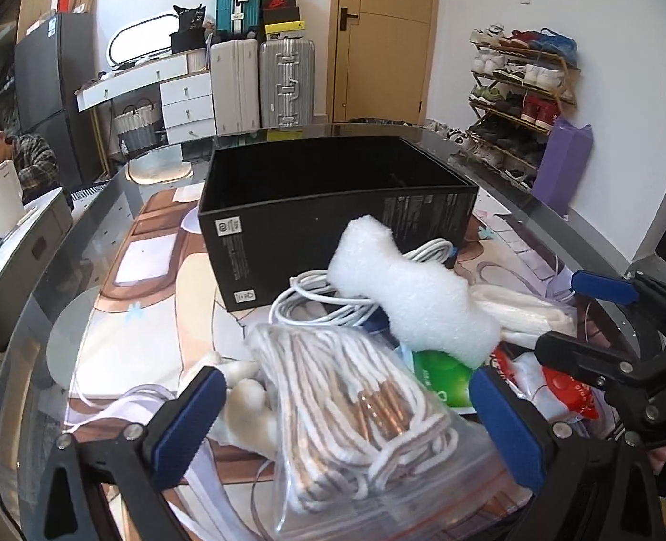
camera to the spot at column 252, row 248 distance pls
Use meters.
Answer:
0.160 meters
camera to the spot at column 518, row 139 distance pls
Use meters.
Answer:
1.338 meters
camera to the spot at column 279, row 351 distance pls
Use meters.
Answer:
0.123 meters
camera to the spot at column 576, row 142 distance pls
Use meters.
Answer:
0.927 meters
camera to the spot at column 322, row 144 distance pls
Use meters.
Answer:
0.247 meters
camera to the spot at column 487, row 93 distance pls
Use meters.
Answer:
1.386 meters
